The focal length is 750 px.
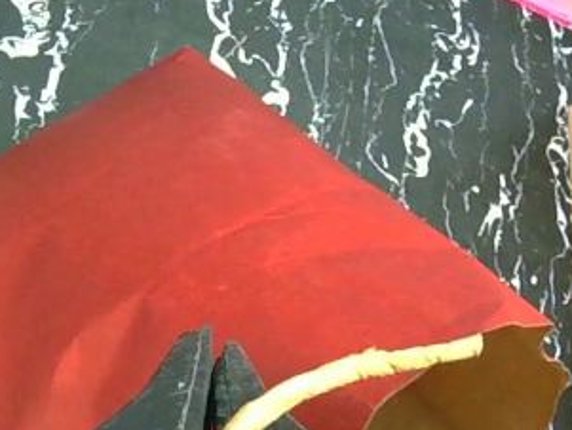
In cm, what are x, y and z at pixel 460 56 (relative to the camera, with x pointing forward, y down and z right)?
(65.2, -13.3, 14.6)

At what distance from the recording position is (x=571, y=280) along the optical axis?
653mm

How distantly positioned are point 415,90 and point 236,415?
0.543 metres

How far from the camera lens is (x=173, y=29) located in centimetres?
51.7

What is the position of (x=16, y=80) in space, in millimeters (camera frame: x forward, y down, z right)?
(451, -82, -166)

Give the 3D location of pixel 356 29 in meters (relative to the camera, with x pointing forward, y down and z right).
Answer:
(0.600, -0.144, 0.054)

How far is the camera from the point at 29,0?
46.8cm

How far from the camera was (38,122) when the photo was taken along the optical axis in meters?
0.452

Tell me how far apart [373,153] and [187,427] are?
49.5 centimetres

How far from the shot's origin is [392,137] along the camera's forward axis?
1.941 feet

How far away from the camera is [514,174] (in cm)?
65.0

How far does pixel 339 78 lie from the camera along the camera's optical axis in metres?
0.579

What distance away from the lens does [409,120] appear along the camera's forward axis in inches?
23.83

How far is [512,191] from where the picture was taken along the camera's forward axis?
64.3 cm

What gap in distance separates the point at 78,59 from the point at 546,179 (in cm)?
41.1
